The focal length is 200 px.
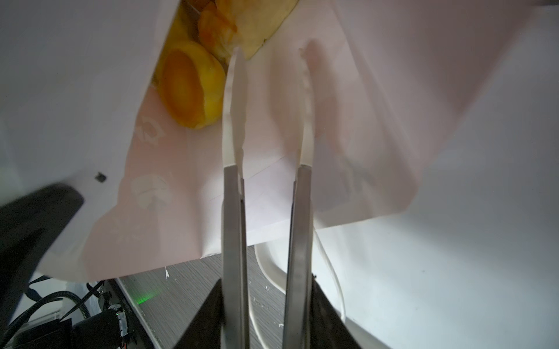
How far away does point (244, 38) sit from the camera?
158 mm

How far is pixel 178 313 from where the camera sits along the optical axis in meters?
0.28

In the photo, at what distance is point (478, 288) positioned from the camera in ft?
0.39

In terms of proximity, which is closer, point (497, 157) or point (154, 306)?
point (497, 157)

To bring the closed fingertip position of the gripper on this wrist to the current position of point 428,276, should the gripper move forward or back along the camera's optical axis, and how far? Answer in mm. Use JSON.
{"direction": "forward", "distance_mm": 38}

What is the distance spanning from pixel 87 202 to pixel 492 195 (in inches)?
8.61

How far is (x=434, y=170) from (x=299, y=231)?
11.0 centimetres

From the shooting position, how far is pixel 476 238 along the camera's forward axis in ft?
0.40

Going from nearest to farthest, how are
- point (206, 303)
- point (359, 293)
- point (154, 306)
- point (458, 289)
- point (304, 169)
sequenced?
point (206, 303) < point (304, 169) < point (458, 289) < point (359, 293) < point (154, 306)

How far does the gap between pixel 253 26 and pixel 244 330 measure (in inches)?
7.12

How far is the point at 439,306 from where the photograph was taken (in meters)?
0.13

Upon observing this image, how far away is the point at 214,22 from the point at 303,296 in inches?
7.36

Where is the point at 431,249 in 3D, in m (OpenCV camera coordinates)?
(0.111, 0.047, 0.132)

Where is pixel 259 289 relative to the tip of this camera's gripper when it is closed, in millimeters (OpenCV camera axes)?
(-7, 63, 115)

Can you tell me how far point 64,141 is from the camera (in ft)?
0.23

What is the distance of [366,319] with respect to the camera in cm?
15.2

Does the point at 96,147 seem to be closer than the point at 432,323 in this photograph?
Yes

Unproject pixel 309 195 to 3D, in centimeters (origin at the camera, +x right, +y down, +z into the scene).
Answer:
(2.1, 0.9, 9.7)

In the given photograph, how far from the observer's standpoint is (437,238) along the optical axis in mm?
130

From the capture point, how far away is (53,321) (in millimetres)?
281

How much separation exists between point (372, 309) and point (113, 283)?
45.3 centimetres

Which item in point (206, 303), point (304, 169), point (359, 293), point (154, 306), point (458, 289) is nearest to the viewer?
point (206, 303)

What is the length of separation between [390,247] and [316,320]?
9.9 centimetres

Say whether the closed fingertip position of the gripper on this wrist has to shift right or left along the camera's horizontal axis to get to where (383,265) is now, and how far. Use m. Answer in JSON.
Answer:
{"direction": "right", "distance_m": 0.089}

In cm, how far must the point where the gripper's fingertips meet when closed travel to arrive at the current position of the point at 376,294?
10.6

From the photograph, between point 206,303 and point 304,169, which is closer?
point 206,303

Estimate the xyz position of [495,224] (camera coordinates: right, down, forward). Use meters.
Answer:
(0.136, 0.027, 0.116)
